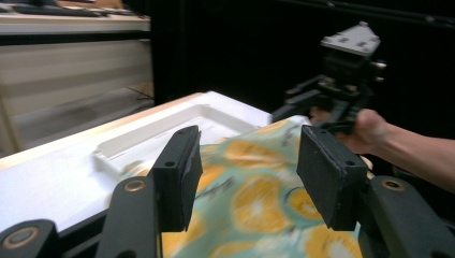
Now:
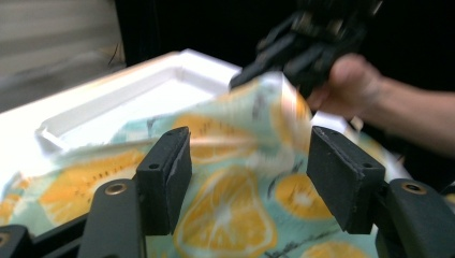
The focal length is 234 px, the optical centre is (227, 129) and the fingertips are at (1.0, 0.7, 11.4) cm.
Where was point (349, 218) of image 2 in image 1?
[333, 215]
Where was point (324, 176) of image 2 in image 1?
[312, 175]
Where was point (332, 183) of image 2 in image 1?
[318, 181]
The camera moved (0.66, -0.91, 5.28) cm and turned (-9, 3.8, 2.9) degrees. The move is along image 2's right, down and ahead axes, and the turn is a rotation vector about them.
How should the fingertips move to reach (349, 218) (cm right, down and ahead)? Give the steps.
Same point in image 1: (333, 215)
Lens distortion: small
Without the rotation = (333, 215) rotated by (9, -3.8, -2.9) degrees = (314, 169)
Shift in y = 169 - 218 = -49 px
Pixels from centre = 169 - 129 = 40 px
Depth = (focal length · move down - pixels from centre · move ahead) / shift = (234 · (-0.91) - 40 · 5.28) / (-49) = (-212.94 - 211.2) / (-49) = -424.14 / (-49) = 8.7 cm
Right of the camera = (x - centre x) · depth / focal length = (349 - 227) · 8.7 / 234 = 4.5 cm
Down from the camera = (y - centre y) · depth / focal length = (218 - 129) · 8.7 / 234 = 3.3 cm
Offset = (right, down, depth) - fingertips = (4.5, 3.3, 8.7) - (1.0, 0.7, 11.4) = (3.5, 2.6, -2.7) cm
Would the fingertips close on that exact spot? maybe
